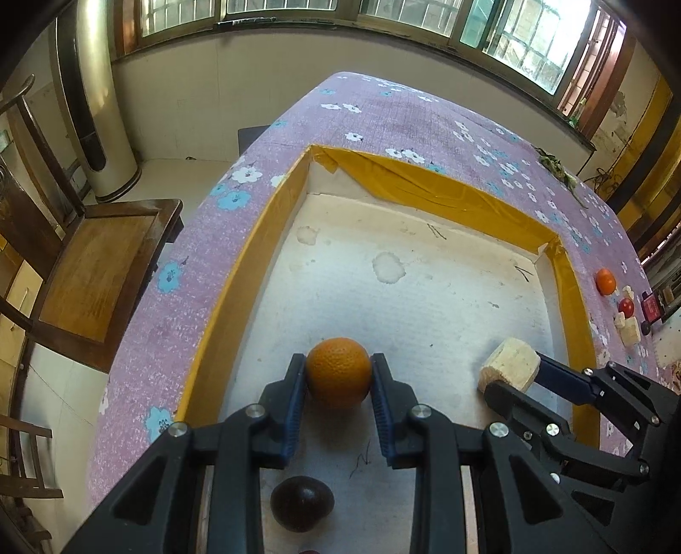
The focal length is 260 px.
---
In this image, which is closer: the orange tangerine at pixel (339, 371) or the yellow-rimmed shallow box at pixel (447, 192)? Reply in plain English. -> Depth-wise, of the orange tangerine at pixel (339, 371) and the yellow-rimmed shallow box at pixel (447, 192), the nearer is the orange tangerine.
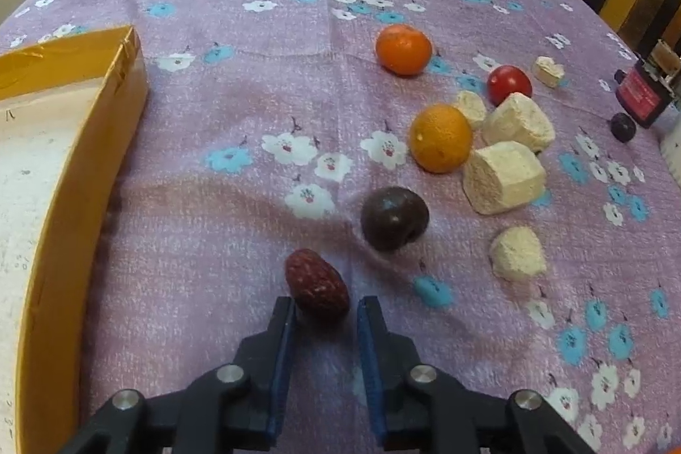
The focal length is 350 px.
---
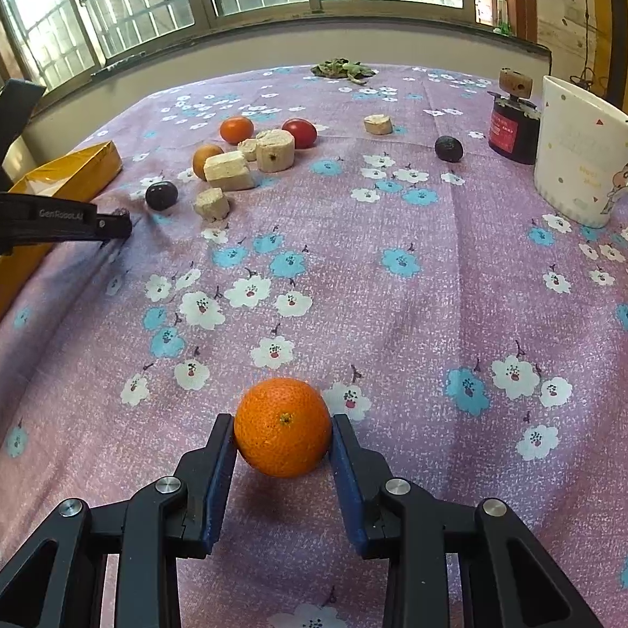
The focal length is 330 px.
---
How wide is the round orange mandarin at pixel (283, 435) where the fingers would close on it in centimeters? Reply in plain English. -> The estimated width of the round orange mandarin at pixel (283, 435) is 3.3 cm.
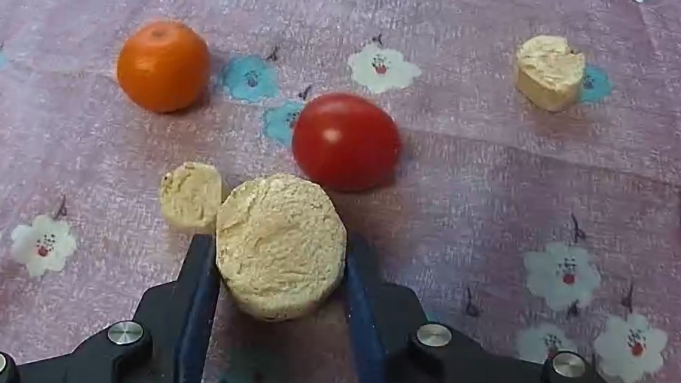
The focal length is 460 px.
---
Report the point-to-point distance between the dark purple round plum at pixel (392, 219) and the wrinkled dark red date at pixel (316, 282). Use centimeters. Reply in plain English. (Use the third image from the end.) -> Between the dark purple round plum at pixel (392, 219) and the wrinkled dark red date at pixel (316, 282), the distance is 3.8 cm.
